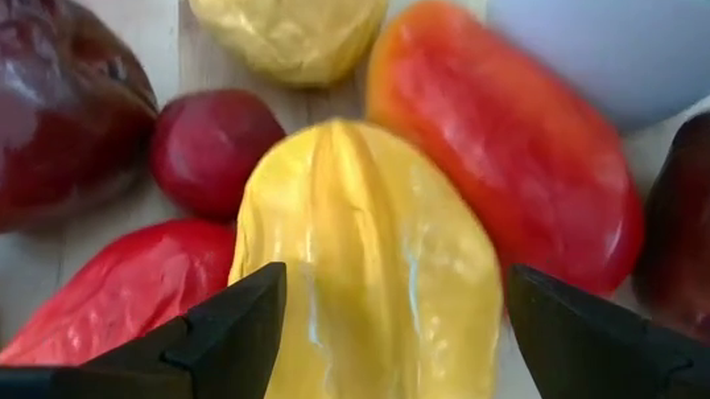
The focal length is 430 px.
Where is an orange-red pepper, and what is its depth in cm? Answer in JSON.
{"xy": [502, 152], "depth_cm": 12.4}
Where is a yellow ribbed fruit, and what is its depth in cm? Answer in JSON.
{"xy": [363, 271], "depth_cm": 10.3}
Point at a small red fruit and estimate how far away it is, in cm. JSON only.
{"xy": [210, 145], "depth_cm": 13.1}
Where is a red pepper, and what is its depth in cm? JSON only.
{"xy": [119, 296], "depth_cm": 11.2}
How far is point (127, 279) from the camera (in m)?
0.115
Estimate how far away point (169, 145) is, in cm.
13.2
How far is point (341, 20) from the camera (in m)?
0.145
